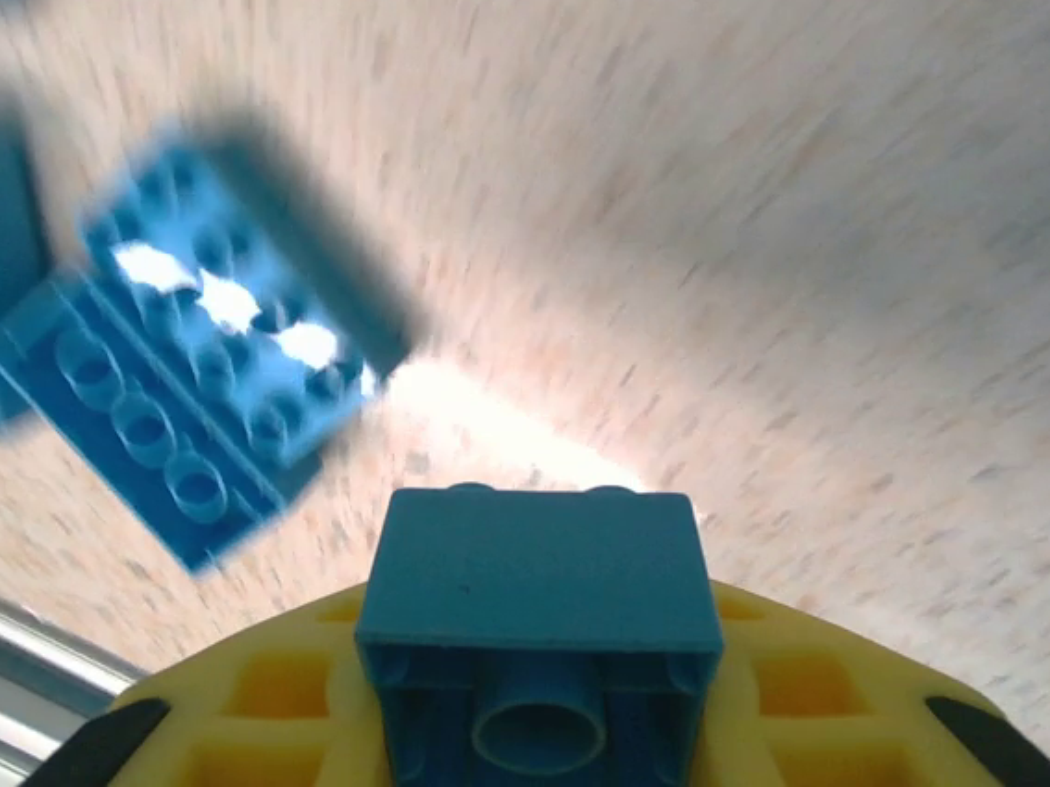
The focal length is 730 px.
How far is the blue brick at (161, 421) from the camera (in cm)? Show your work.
True span ≈ 6.6 cm
Edges: (34, 294), (262, 522)
Span in the image = sqrt((262 - 34)^2 + (522 - 294)^2) = 322 px
Depth = focal length * true span / span in the image = 730 * 6.6 / 322 = 15.0 cm
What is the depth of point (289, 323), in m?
0.142
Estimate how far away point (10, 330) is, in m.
0.148
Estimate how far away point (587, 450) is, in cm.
16.2
